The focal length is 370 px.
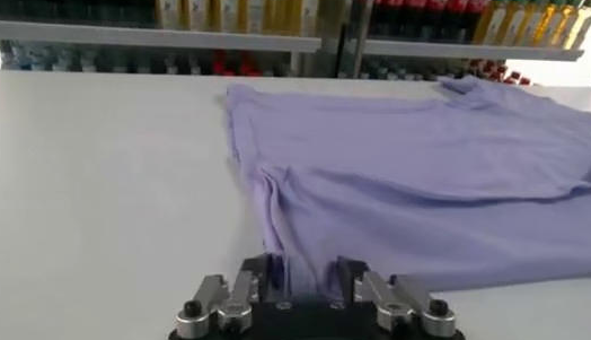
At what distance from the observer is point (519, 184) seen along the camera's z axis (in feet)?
1.16

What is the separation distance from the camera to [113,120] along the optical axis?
0.36 m

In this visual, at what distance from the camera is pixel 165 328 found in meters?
0.19

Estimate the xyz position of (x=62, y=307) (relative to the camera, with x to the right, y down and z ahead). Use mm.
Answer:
(-122, 72, 187)

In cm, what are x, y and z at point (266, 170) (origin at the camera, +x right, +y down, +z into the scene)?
(-2.3, 0.0, 29.8)

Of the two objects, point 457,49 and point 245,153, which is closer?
point 245,153

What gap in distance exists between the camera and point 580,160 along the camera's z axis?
422 millimetres

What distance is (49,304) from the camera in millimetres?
187

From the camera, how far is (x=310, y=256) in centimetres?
25.1

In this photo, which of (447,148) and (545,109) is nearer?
(447,148)

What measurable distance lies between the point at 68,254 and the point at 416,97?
1.511 ft

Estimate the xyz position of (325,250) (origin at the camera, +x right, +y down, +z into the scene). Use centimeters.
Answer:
(2.0, 5.5, 25.7)

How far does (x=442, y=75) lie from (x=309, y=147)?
1.21 metres

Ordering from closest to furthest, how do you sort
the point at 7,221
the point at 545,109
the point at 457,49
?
1. the point at 7,221
2. the point at 545,109
3. the point at 457,49

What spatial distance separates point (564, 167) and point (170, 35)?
84.6 cm

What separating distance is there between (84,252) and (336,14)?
88.9 cm

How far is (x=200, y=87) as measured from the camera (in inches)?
18.05

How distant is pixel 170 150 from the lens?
0.33 m

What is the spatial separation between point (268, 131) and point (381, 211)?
0.487 ft

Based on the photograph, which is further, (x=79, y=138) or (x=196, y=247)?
(x=79, y=138)

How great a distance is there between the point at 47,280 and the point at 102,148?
146 millimetres

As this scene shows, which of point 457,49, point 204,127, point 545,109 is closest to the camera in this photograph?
point 204,127

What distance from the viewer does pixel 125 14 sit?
88.8cm
